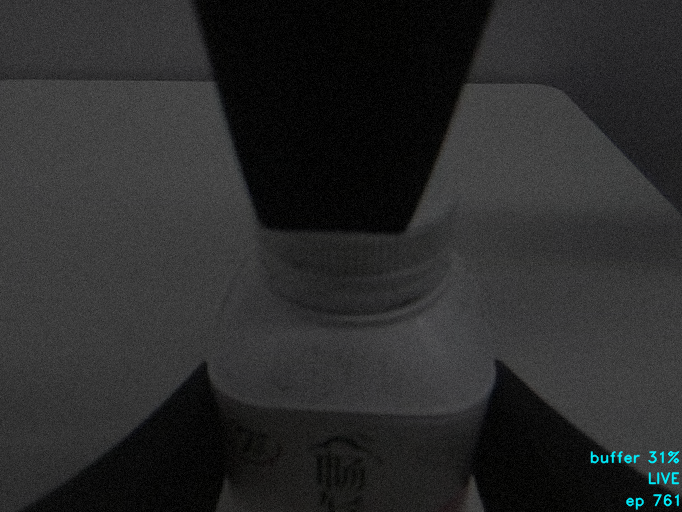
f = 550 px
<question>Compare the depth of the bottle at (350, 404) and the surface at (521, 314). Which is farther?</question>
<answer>the surface at (521, 314)</answer>
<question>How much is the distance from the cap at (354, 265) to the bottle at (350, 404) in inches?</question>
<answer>approximately 1.0 in</answer>
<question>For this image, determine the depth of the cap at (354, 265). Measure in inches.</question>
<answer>approximately 3.7 in</answer>
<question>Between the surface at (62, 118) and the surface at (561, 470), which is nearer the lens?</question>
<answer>the surface at (561, 470)</answer>
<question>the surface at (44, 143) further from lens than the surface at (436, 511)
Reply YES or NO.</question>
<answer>YES</answer>
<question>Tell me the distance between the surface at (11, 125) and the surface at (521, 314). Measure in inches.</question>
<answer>approximately 17.5 in</answer>
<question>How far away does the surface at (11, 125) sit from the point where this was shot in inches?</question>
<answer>approximately 18.6 in</answer>
